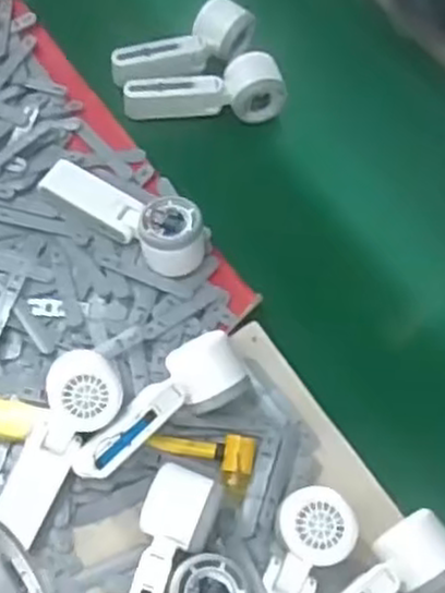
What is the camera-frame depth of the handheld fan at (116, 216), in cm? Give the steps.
Edges: (58, 159), (204, 259)
Actual size across the view ≈ 16.5 cm
Size in pixels = √((204 − 58)² + (259 − 159)²) = 177 px
Focal length ≈ 810 px
Distance from the camera = focal length × actual size / size in pixels = 810 × 16.5 / 177 = 75.5 cm
